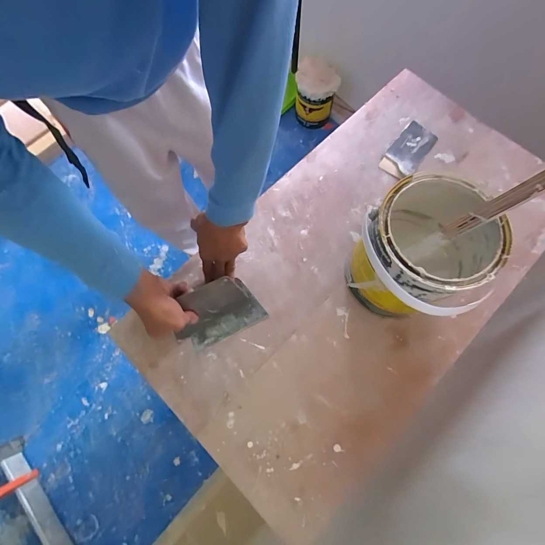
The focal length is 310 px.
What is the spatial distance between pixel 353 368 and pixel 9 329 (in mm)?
1373

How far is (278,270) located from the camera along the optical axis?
59.9 cm

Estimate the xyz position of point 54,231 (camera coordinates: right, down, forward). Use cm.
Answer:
(-24.7, -4.6, 35.6)

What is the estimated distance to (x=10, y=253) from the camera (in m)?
1.316

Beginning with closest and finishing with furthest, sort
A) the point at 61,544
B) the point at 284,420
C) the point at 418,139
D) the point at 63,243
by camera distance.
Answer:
the point at 63,243 → the point at 284,420 → the point at 418,139 → the point at 61,544

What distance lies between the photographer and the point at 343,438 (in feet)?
1.681

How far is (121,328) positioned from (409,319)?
512 mm

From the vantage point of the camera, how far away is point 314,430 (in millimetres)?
516

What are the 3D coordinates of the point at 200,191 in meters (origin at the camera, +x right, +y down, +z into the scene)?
(-0.339, -0.381, 1.481)

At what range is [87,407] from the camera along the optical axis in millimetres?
1142

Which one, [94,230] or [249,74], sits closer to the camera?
[249,74]

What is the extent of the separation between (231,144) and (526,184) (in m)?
0.345

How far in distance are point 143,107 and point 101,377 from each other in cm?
101.2

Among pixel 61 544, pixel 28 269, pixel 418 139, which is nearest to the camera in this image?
pixel 418 139

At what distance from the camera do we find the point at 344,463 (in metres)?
0.505

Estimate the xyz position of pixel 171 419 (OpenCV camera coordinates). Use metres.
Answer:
(-0.362, 0.528, 1.127)

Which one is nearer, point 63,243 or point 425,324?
point 63,243

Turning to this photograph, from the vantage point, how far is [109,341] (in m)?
1.204

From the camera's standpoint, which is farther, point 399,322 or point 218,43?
point 399,322

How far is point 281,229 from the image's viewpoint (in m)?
0.622

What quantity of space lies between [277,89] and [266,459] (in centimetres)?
52.1

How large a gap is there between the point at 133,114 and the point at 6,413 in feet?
4.038

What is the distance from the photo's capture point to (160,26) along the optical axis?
29.7 cm
